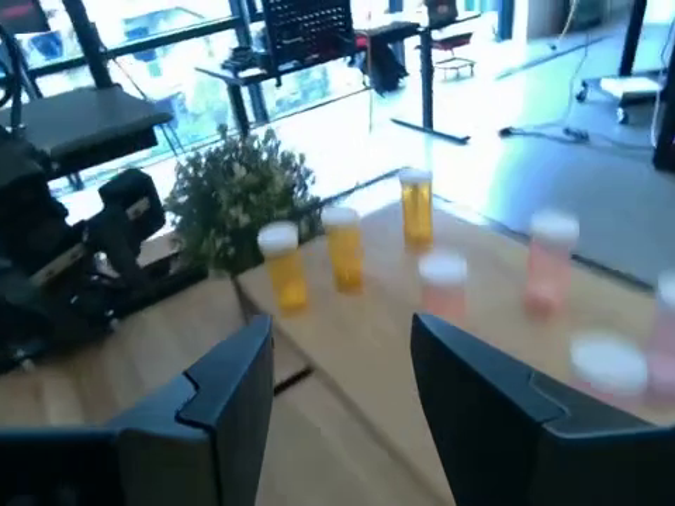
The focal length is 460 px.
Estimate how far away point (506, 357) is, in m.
0.080
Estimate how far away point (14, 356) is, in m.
0.547
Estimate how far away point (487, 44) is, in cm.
454.1
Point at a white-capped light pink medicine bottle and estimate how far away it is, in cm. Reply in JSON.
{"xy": [553, 225], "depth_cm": 26.4}
